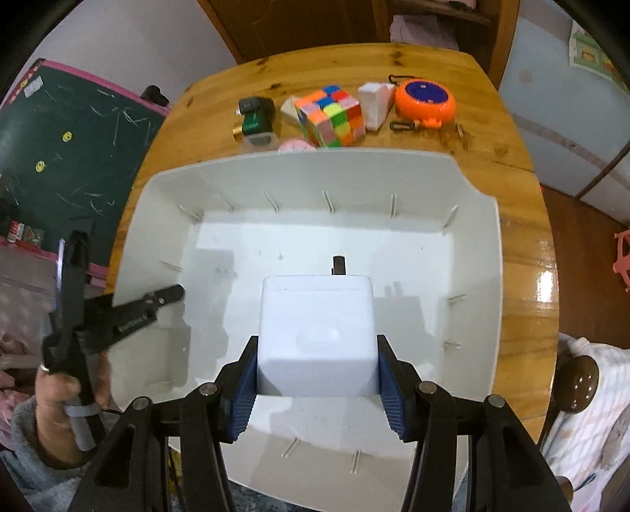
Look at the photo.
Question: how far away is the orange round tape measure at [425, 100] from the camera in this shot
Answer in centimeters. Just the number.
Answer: 20.3

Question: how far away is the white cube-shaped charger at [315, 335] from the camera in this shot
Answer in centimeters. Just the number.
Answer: 9.2

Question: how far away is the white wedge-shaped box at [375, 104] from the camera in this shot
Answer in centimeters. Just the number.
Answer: 21.0

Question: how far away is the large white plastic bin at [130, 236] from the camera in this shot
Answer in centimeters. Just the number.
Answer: 19.3

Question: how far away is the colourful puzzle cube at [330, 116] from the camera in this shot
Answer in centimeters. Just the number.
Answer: 20.1

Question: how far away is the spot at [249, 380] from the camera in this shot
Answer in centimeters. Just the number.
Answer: 8.4

